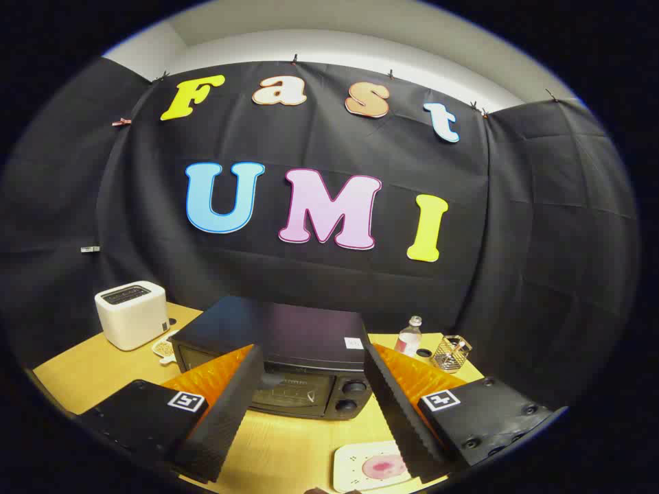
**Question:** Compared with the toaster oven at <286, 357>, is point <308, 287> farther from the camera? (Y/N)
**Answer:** Y

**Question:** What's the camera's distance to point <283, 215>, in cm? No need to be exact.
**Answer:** 80 centimetres

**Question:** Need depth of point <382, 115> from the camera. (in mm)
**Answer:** 781 millimetres

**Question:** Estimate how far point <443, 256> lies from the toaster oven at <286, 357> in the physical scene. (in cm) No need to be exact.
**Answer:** 84 centimetres

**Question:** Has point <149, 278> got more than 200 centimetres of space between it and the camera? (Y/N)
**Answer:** N

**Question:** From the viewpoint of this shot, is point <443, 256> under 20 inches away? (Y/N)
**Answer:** N

